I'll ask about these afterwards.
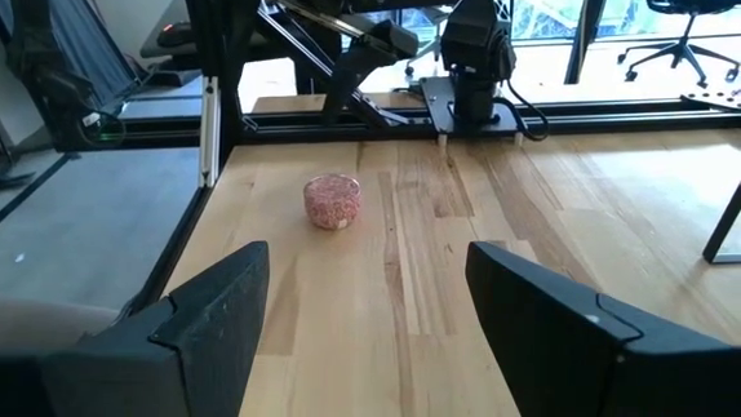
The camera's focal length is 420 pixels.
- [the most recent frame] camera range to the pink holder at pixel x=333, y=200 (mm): 441
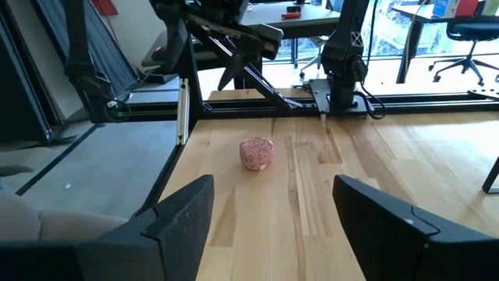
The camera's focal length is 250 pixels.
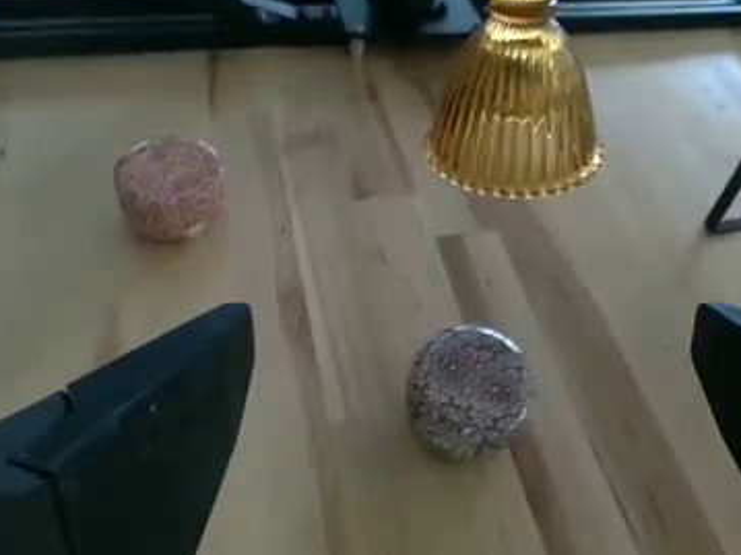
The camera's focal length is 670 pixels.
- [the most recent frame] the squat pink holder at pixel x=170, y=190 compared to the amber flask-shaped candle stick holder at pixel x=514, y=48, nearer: amber flask-shaped candle stick holder
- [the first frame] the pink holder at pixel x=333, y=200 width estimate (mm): 60
